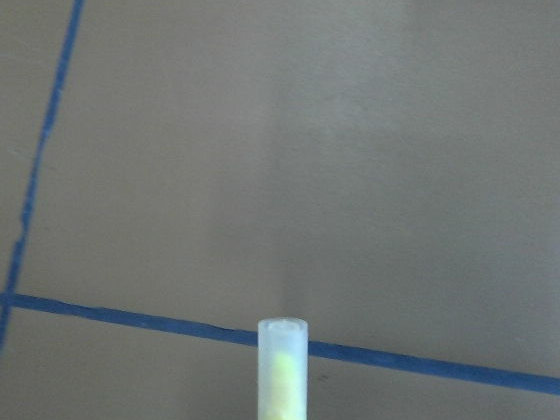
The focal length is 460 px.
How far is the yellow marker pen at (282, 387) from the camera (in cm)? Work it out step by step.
Physical span: about 1.5 cm
Opposite edges: (258, 387), (306, 387)
Span in the image = 306 - 258 = 48 px
Depth = focal length * physical span / span in the image = 460 * 1.5 / 48 = 14.4 cm
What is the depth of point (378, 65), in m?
0.36
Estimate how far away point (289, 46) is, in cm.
37.2
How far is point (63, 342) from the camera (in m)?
0.35
